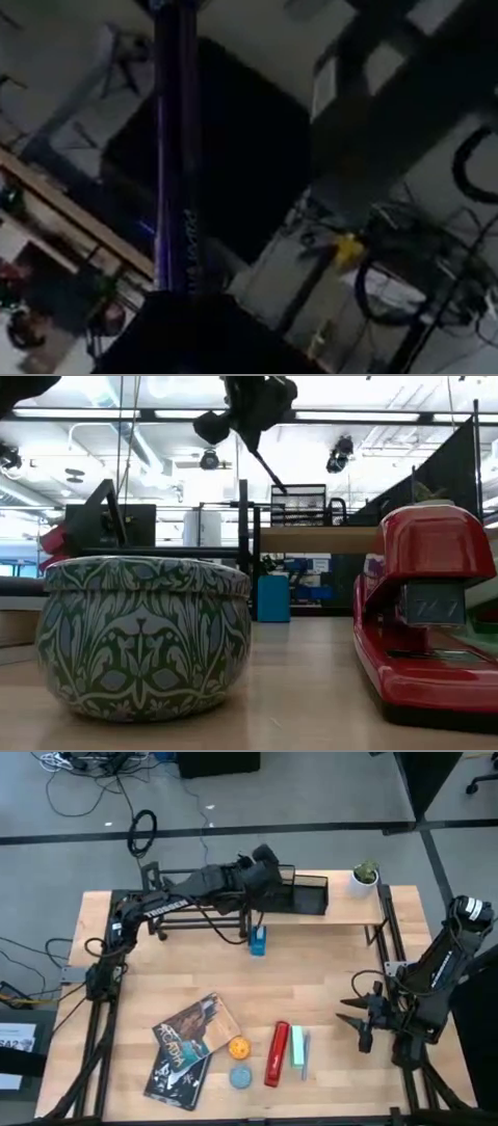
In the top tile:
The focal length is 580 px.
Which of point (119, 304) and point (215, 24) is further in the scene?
point (119, 304)

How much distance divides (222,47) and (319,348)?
157.0cm

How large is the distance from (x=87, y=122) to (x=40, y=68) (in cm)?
80.9

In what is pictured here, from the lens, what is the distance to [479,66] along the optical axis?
130mm

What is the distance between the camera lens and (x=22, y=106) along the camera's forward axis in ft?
12.49

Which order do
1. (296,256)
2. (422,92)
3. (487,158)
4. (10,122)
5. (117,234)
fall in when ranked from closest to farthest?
(422,92) → (487,158) → (117,234) → (296,256) → (10,122)

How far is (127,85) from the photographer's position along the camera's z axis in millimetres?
2549

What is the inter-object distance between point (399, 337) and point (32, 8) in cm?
222.0

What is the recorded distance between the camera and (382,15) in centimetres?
26.9

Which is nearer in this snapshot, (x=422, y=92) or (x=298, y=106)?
(x=422, y=92)

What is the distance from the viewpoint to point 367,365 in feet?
9.43

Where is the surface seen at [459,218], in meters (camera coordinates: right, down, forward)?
(0.689, 0.111, 2.065)

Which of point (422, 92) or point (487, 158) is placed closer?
point (422, 92)

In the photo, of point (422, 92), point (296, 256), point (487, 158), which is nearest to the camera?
point (422, 92)

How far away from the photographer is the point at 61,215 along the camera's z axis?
7.158 ft

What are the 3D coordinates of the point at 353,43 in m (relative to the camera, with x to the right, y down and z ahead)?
(0.043, -0.061, 0.261)

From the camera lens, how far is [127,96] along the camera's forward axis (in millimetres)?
2544

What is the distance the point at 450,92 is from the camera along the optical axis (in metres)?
0.13

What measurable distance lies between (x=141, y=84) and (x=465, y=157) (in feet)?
4.74

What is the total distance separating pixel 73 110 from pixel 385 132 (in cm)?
248.9

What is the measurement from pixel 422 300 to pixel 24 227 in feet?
5.22

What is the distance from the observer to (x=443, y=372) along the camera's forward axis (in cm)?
329.5

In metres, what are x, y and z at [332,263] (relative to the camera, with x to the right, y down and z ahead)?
(0.326, 0.313, 2.415)
